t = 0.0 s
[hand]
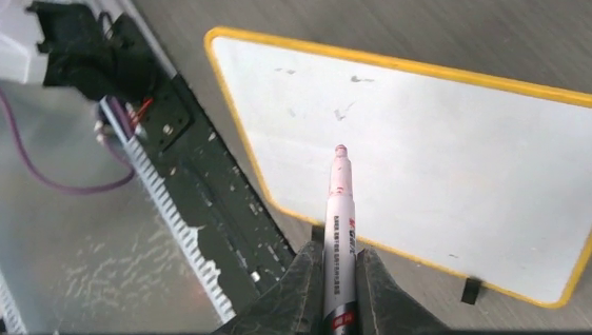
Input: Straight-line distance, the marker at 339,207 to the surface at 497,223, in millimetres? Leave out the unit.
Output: 214
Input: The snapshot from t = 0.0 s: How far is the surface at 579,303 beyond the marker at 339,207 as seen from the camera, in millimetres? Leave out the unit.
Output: 207
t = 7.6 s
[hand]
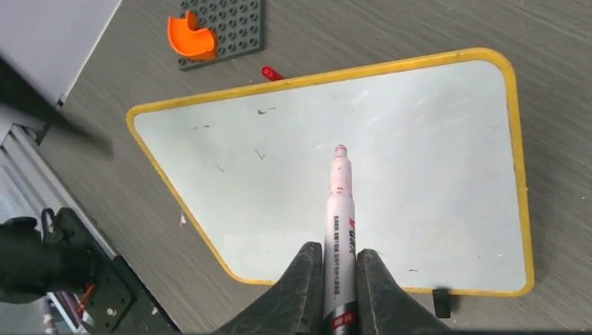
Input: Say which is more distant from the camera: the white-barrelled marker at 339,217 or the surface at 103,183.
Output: surface at 103,183
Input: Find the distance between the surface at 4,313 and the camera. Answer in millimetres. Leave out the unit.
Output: 731
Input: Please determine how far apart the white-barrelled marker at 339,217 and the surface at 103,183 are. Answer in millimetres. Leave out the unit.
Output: 592
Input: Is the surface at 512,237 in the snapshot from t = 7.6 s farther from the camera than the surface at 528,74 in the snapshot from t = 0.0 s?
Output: No.
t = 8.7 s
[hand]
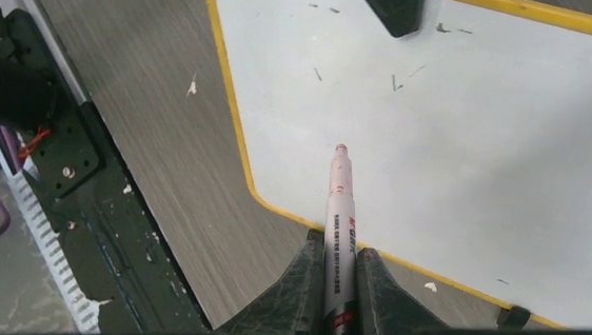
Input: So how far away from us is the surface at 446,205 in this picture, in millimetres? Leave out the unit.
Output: 252
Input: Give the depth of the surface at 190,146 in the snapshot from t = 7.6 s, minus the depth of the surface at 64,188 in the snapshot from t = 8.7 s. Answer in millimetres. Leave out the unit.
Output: -105
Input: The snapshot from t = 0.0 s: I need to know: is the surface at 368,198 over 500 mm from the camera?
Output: No.
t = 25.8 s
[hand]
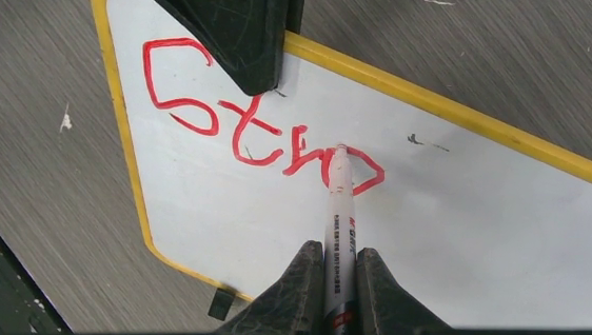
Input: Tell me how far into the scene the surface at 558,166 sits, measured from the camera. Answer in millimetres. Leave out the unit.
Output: 145
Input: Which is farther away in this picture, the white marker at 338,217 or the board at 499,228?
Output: board
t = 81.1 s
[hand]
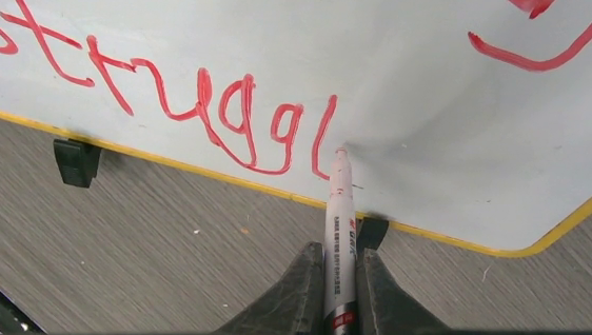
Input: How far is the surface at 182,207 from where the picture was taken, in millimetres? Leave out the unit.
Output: 277
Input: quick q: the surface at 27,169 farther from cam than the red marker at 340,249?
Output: Yes.
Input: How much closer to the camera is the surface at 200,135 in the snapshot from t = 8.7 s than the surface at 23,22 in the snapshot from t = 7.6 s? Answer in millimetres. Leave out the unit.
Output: 293
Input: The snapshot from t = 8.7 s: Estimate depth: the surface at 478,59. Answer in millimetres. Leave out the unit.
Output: 189
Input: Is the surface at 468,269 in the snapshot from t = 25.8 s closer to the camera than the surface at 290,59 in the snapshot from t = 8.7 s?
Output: Yes.
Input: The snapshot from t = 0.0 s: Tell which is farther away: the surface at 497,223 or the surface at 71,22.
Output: surface at 71,22
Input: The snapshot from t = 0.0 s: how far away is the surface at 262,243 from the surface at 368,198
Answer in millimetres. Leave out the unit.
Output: 184
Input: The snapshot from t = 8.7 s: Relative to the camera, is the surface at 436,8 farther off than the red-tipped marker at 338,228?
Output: Yes.
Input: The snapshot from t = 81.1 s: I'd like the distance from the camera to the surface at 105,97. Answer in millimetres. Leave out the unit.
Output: 210
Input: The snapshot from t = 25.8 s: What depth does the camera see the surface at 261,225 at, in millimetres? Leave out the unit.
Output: 247
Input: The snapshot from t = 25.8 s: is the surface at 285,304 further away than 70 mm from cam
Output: Yes.
